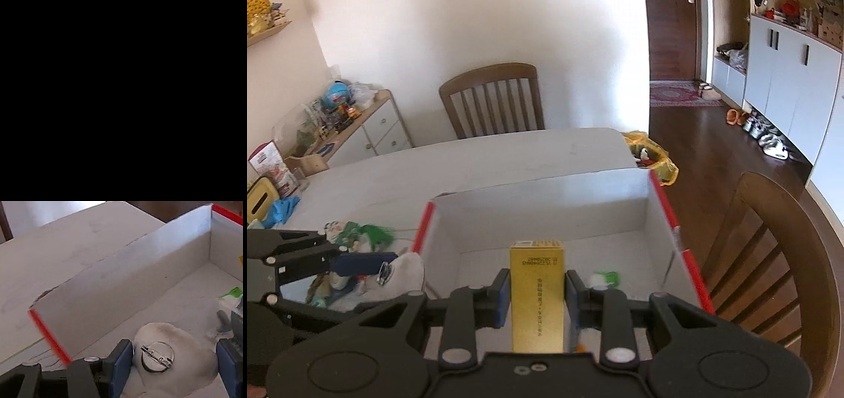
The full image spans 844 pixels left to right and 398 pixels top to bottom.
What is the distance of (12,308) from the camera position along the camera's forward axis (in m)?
0.433

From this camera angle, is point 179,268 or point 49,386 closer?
point 49,386

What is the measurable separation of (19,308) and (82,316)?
0.524 feet

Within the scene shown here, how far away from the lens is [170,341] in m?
0.145

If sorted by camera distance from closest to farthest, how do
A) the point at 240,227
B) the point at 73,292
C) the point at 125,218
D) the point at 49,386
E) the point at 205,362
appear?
the point at 49,386 → the point at 205,362 → the point at 73,292 → the point at 240,227 → the point at 125,218

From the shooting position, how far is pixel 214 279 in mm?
403

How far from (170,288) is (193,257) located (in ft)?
0.189

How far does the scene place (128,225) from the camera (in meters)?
0.539

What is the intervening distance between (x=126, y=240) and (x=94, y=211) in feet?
0.463

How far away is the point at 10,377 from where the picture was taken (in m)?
0.092

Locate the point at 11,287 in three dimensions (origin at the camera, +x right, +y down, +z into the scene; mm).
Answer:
(-194, -18, 465)

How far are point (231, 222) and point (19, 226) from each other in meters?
1.128

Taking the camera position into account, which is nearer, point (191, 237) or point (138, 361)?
point (138, 361)

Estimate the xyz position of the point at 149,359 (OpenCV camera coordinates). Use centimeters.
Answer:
(1.4, 3.1, 14.1)

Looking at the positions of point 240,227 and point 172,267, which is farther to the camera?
point 172,267

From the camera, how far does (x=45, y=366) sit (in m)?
0.351

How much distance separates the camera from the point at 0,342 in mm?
390

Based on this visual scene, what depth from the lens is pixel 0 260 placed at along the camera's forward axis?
0.526 meters

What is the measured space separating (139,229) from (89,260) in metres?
0.122

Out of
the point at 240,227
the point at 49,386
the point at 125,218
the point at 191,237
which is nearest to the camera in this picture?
the point at 49,386

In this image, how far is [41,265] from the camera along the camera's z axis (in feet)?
1.618

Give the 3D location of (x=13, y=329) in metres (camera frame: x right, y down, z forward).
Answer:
(-0.165, 0.046, 0.402)

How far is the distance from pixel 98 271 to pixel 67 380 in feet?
0.726
